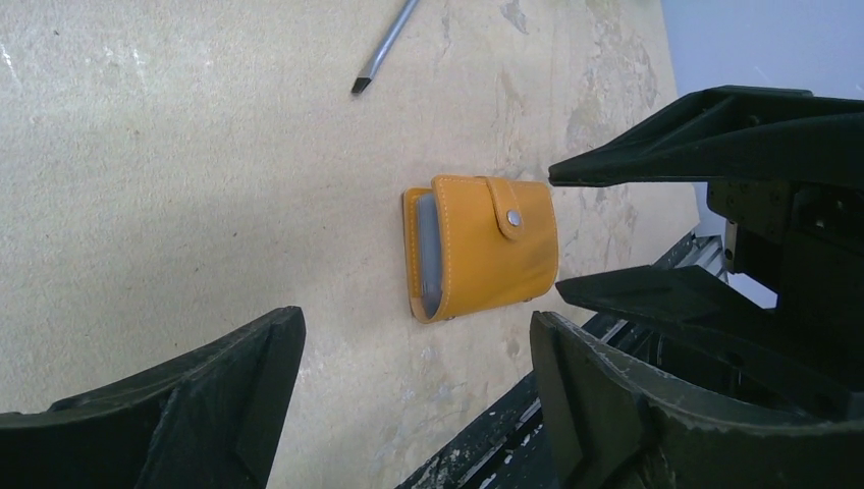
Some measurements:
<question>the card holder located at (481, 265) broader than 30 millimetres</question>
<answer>yes</answer>
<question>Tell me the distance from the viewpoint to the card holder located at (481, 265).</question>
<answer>23.1 centimetres</answer>
